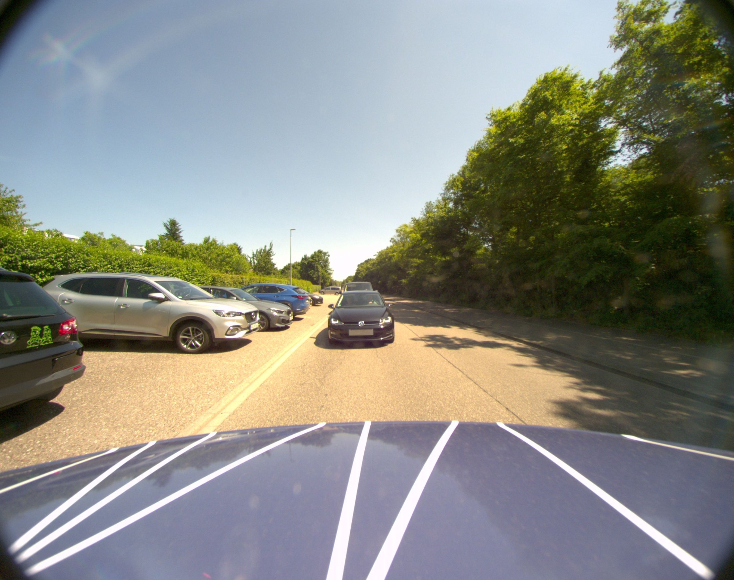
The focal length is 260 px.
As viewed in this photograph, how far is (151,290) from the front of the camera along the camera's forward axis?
5694 millimetres

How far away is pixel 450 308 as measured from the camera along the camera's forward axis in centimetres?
2030

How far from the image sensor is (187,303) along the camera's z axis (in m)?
6.40

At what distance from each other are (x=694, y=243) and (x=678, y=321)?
2.94 metres

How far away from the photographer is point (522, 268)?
14.1 m

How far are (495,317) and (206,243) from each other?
1939 centimetres

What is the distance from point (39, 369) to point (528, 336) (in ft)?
35.6

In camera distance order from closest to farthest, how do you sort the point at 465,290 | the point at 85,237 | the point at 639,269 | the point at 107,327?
1. the point at 107,327
2. the point at 639,269
3. the point at 465,290
4. the point at 85,237

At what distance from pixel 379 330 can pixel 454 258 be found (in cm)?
2087

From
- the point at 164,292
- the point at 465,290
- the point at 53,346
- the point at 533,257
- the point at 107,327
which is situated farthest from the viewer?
the point at 465,290

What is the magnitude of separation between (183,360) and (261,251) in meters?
29.0

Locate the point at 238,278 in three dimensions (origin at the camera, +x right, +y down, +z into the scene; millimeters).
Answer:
(-9576, -1034, 18997)

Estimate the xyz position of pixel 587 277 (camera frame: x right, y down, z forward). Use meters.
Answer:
(7.90, -0.55, 9.31)

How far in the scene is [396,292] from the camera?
59589 mm

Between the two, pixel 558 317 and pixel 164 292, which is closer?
pixel 164 292

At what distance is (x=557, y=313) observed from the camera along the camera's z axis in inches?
525

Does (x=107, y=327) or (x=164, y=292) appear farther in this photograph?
(x=164, y=292)

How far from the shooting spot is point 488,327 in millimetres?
11000

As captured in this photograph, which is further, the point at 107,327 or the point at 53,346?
the point at 107,327

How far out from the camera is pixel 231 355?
6.08 m

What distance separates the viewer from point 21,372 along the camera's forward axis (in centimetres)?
233

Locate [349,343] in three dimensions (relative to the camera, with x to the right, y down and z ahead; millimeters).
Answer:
(-466, 1216, 6187)

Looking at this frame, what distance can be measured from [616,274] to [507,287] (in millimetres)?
8789
